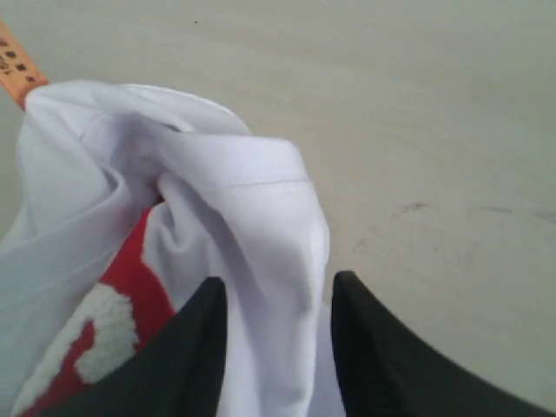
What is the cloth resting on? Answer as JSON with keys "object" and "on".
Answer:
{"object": "cloth", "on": "pale surface"}
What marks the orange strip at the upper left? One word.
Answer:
Holes
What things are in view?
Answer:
A white and red cloth, part of an orange strip, two dark gripper fingers and a pale surface are in view.
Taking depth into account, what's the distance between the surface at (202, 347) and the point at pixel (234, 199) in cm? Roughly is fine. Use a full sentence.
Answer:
From the surface at (202, 347) to the point at pixel (234, 199) it is 6 centimetres.
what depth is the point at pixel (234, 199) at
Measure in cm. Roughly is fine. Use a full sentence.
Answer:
The distance between the camera and the point at pixel (234, 199) comes out to 14 centimetres.
